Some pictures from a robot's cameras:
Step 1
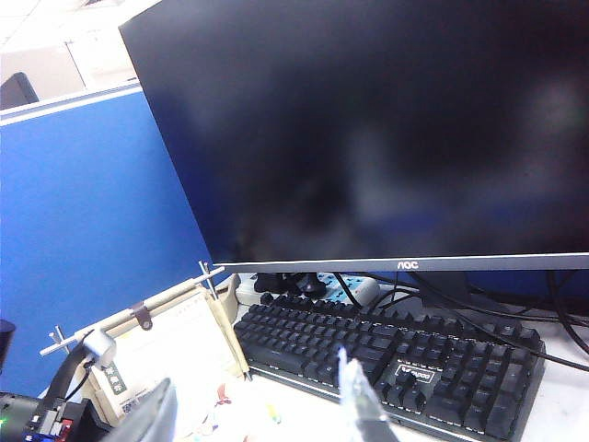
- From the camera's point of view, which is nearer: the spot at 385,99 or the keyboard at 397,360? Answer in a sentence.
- The spot at 385,99 is closest.
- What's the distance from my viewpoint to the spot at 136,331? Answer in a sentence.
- The spot at 136,331 sits about 557mm away.
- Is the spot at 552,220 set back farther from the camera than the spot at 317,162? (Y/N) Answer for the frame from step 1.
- N
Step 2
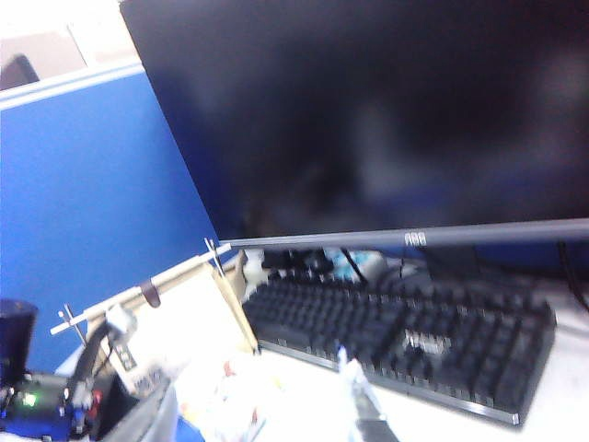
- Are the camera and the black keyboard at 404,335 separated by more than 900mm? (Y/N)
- N
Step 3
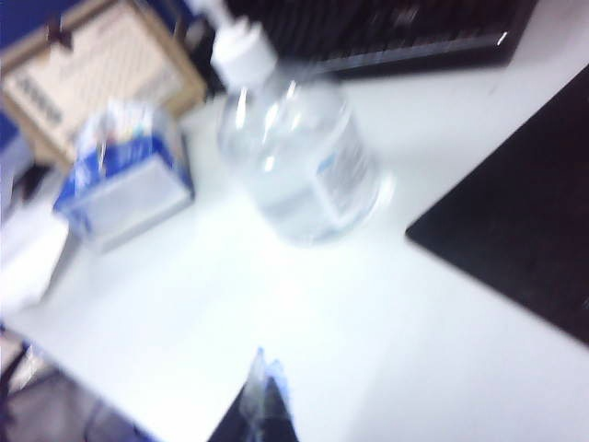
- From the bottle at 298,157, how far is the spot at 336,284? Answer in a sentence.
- I get 77mm.
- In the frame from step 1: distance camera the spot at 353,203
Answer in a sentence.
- It's about 470mm away.
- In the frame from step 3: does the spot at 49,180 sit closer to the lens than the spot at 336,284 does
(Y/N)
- N
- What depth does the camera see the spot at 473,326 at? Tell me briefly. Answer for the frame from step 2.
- Roughly 434mm.
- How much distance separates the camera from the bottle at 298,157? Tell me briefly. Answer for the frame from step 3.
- 228mm.
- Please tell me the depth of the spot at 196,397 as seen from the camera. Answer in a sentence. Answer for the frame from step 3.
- That's 229mm.
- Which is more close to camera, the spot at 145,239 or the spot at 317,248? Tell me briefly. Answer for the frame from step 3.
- The spot at 317,248, by the look of it.
